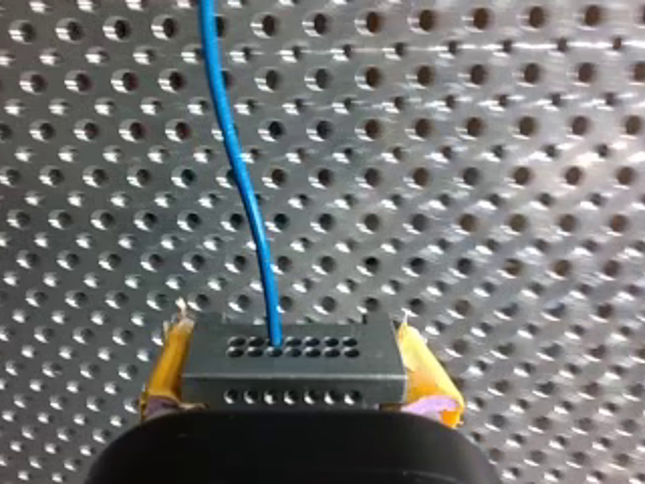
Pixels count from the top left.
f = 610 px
Question: What is the distance between the camera and pixel (545, 164)? Report lengths in cm. Reply in plain English.
Answer: Approximately 25.2 cm.

Question: What is the distance between the camera and pixel (357, 69)? Report lengths in cm. Reply in plain English.
Answer: Approximately 24.3 cm.

Question: What is the distance between the camera and pixel (3, 349)? Report lengths in cm. Reply in plain English.
Answer: Approximately 29.9 cm.

Question: What is the distance between the camera and pixel (99, 69)? Report lengths in cm. Reply in plain English.
Answer: Approximately 24.7 cm.

Question: What is the distance between the camera and pixel (474, 398)? Report lengths in cm. Reply in plain English.
Answer: Approximately 29.4 cm.

